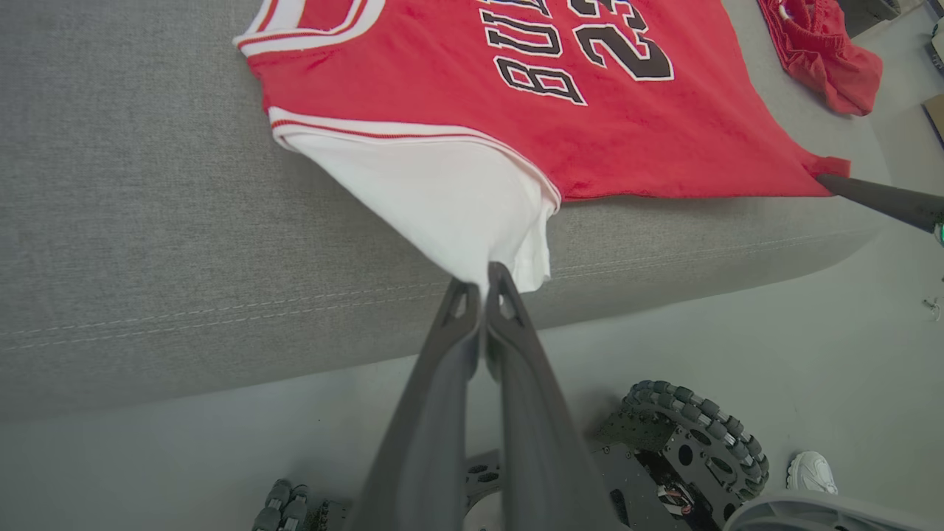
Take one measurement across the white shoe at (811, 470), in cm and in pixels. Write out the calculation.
Real size ≈ 8.3 cm
Opposite edges: (787, 468), (831, 473)
Size in the image = √((831 − 787)² + (473 − 468)²) = 44 px
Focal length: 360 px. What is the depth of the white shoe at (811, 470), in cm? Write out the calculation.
Depth = focal length × real size ÷ size in the image = 360 × 8.3 ÷ 44 = 67.9 cm
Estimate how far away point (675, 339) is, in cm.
69.9
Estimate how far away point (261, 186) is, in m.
0.19
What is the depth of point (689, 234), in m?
0.30
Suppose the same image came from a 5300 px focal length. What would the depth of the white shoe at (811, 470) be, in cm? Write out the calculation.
Depth = focal length × real size ÷ size in the image = 5300 × 8.3 ÷ 44 = 999.8 cm
